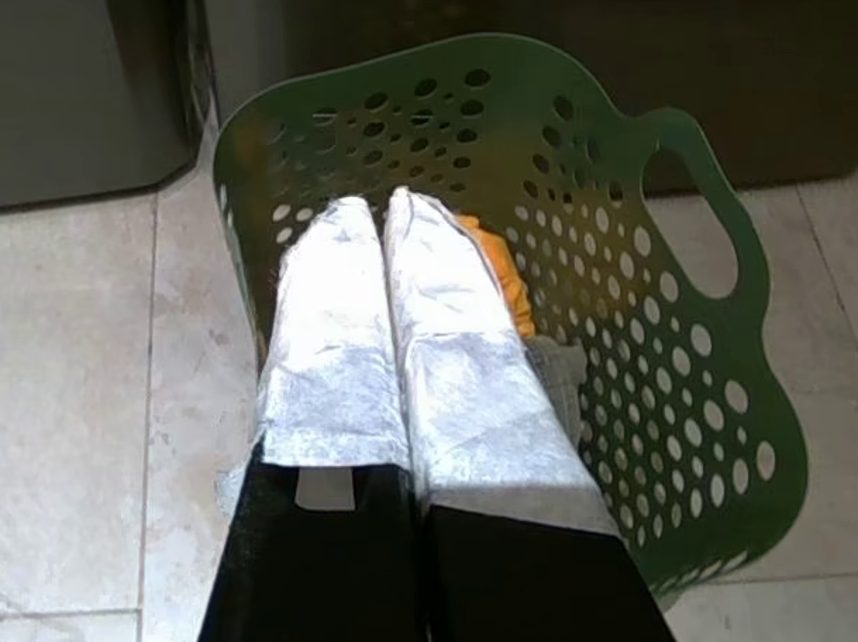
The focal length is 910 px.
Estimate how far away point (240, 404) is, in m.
0.826
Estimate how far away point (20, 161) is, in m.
0.858
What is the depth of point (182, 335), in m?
0.862
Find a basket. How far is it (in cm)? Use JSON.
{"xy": [638, 314], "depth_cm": 61.5}
